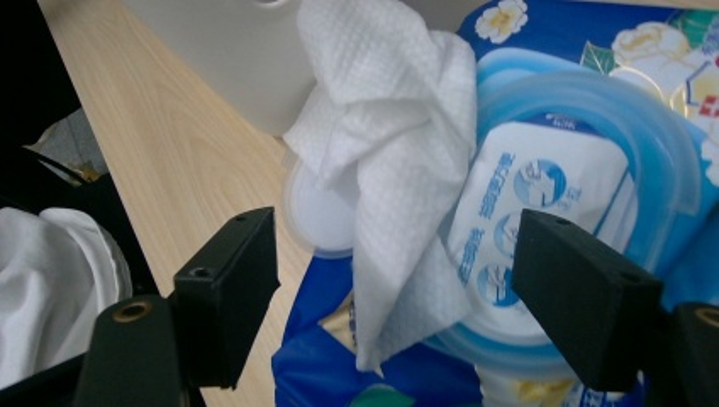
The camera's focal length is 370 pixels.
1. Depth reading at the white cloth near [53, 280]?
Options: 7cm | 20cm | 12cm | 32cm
32cm
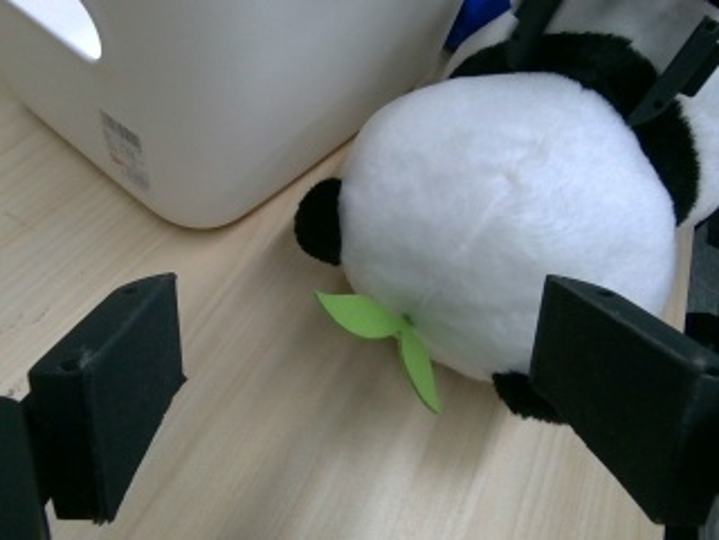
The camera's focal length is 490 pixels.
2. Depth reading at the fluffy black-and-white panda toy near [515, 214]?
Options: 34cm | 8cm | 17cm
17cm
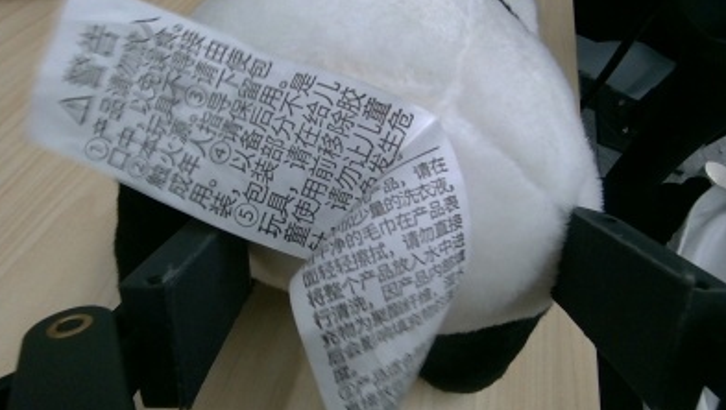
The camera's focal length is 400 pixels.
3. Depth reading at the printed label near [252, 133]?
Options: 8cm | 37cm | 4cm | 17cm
8cm
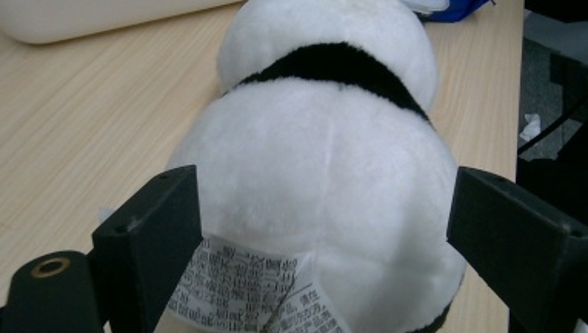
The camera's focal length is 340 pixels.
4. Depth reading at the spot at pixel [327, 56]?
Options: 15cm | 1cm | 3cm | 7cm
15cm
